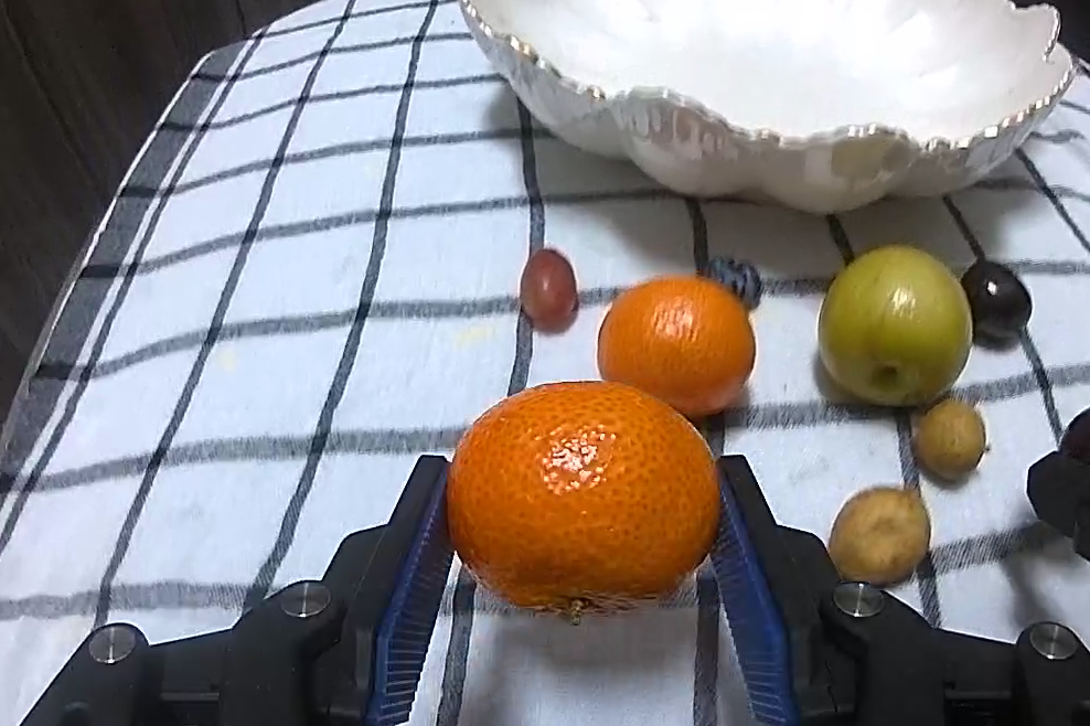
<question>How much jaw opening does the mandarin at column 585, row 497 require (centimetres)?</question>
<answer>4.2 centimetres</answer>
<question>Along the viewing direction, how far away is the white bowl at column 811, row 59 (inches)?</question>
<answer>12.9 inches</answer>
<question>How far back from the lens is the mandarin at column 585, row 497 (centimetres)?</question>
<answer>9.3 centimetres</answer>
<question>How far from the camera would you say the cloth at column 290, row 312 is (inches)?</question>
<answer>9.2 inches</answer>
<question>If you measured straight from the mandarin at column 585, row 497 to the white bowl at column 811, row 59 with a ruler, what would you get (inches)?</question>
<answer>12.1 inches</answer>
